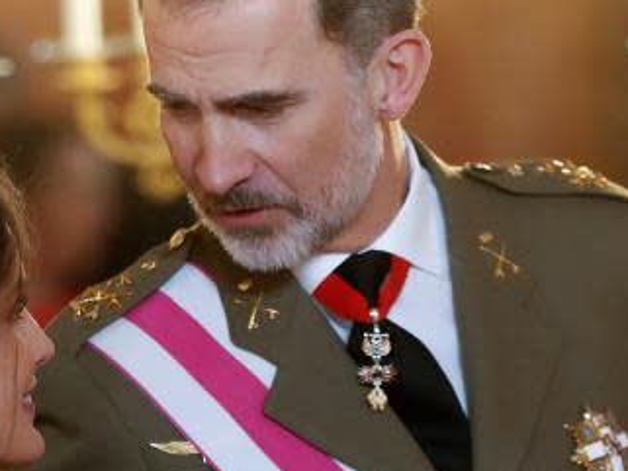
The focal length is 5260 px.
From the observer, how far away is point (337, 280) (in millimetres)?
4188

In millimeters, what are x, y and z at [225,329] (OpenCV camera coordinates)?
(-70, 75, 4198)

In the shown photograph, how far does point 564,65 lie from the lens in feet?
22.1

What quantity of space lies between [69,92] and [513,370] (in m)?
2.81

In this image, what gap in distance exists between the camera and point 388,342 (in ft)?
13.7

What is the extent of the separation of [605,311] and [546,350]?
0.39ft

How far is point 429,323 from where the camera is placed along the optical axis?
4234mm

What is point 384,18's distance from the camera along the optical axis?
4093 millimetres

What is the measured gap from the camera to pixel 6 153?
6700 millimetres

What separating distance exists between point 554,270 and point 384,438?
29cm

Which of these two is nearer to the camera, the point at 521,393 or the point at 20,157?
the point at 521,393

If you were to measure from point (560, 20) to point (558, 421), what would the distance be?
8.52 feet

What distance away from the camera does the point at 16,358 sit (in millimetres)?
3588

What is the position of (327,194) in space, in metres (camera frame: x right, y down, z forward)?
(0.01, -0.03, 4.01)

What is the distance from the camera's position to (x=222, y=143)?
3.89 meters

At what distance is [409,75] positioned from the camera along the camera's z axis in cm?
416

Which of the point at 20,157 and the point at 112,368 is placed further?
the point at 20,157

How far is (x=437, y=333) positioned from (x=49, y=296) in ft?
8.83

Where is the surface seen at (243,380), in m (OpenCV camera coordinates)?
(-0.06, 0.11, 4.14)

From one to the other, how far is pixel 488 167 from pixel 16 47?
252 centimetres
